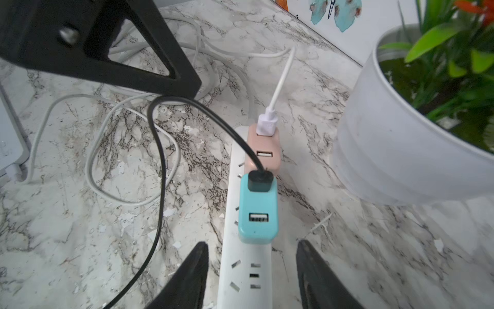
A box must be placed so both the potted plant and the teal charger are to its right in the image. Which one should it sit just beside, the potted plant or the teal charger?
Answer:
The teal charger
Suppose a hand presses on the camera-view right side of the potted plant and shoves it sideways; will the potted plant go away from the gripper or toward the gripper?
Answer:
Toward the gripper
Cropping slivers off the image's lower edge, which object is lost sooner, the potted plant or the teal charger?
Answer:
The teal charger
